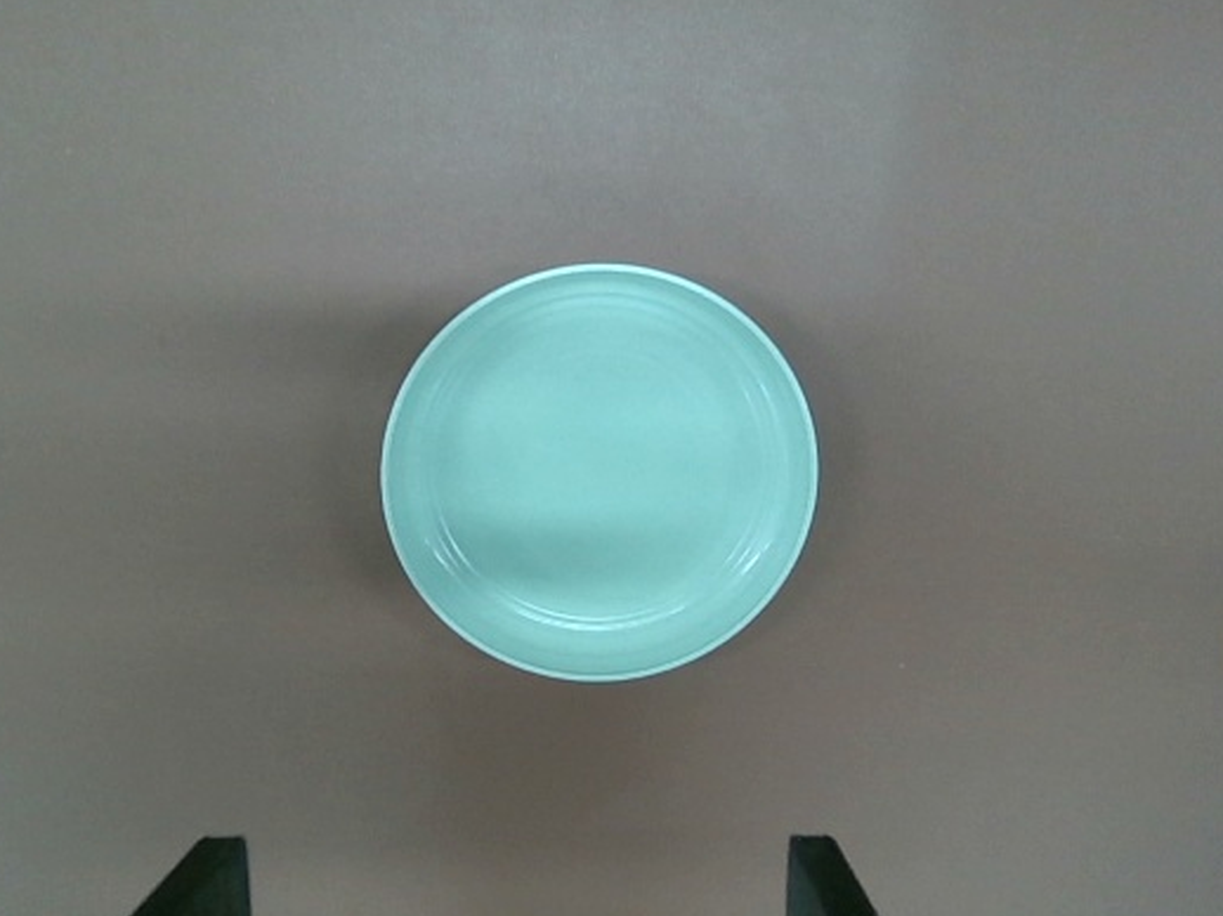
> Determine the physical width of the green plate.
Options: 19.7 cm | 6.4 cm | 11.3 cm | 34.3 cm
19.7 cm
